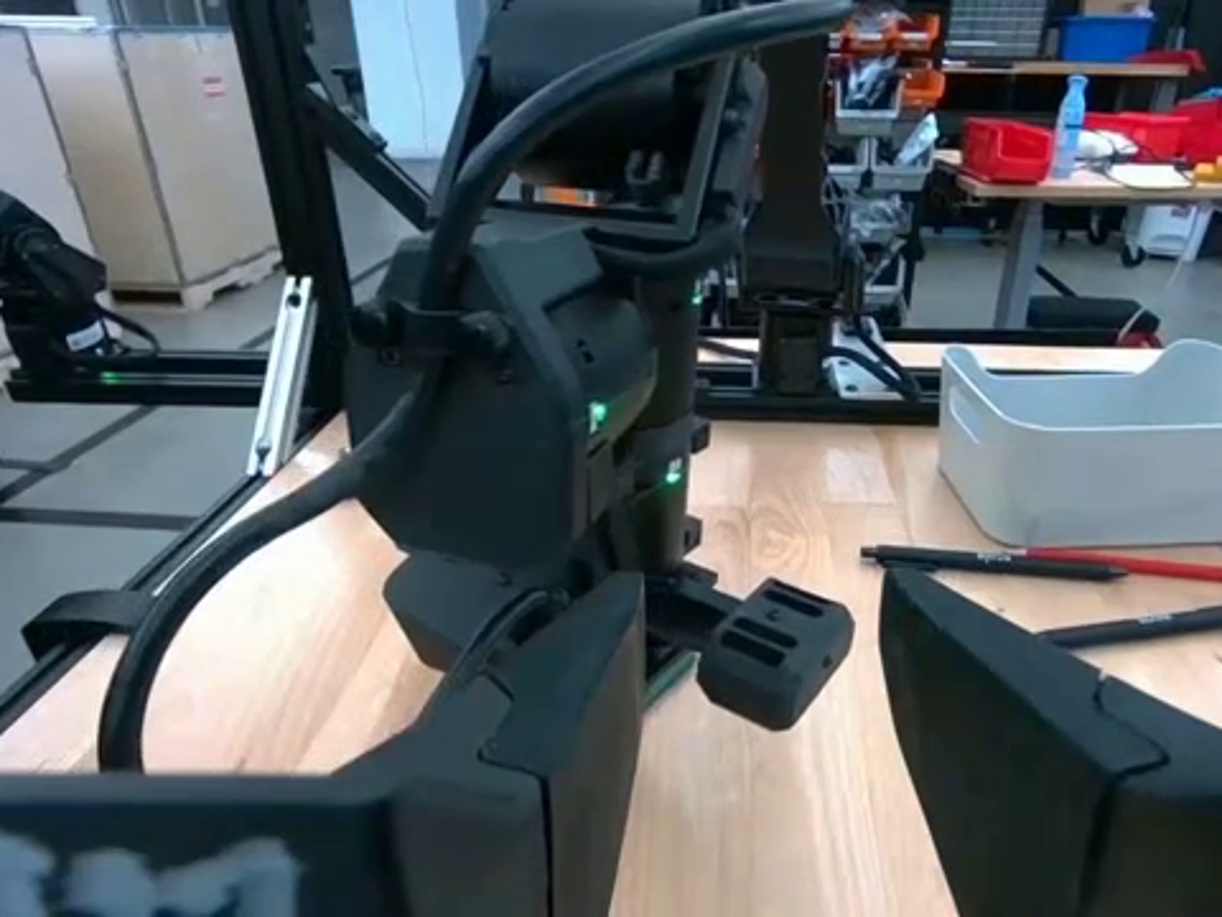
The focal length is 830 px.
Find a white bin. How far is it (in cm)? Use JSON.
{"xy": [1088, 459], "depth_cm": 44.6}
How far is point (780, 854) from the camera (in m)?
0.301
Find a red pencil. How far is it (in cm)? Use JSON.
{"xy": [1144, 564], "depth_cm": 45.6}
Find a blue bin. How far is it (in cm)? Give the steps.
Pixel: (1103, 39)
Opposite edges: (1062, 39), (1149, 39)
Size in pixels = 1149 − 1062 = 87 px
True size ≈ 38.3 cm
Depth = focal length × true size ÷ size in pixels = 830 × 38.3 ÷ 87 = 365.4 cm
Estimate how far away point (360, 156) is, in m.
0.564
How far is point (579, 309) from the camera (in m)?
0.192
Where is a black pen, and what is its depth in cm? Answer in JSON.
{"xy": [978, 561], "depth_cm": 45.8}
